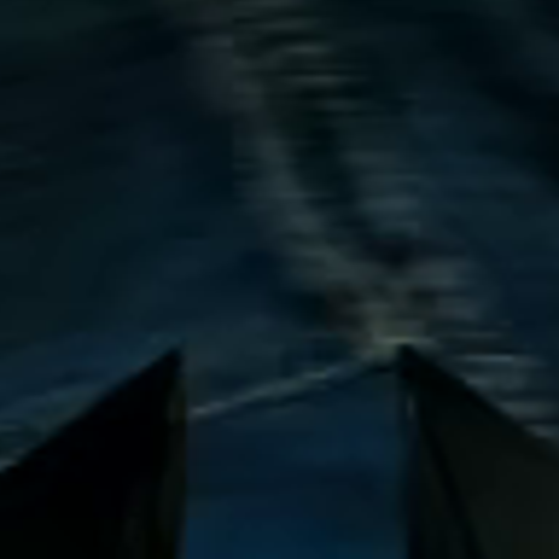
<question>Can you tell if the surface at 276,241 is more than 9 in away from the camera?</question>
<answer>yes</answer>
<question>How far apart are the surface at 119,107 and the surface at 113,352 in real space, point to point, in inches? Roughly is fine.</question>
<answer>2</answer>
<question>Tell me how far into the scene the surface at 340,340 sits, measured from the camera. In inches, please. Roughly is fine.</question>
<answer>11</answer>
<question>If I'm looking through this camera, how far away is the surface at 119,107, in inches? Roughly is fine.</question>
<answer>11</answer>
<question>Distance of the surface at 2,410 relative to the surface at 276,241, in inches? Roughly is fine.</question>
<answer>3</answer>
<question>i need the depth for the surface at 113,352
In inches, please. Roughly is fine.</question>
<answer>11</answer>
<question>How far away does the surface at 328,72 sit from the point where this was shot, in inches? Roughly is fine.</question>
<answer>12</answer>
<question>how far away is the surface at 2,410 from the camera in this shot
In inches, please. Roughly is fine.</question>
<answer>11</answer>
